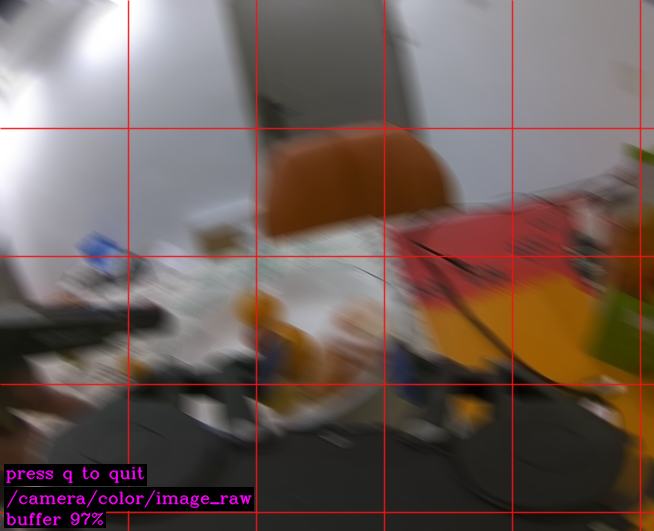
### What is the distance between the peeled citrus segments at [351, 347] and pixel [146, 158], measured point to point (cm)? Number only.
186.8

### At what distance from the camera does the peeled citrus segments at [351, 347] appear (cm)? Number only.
19.0

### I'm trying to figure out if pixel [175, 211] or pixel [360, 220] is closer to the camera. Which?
pixel [360, 220]

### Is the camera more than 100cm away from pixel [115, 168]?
yes

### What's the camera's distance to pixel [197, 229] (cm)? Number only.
166.2

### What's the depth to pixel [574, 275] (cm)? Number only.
26.7

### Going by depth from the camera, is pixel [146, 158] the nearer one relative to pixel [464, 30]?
no

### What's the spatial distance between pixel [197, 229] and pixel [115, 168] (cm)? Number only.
72.1

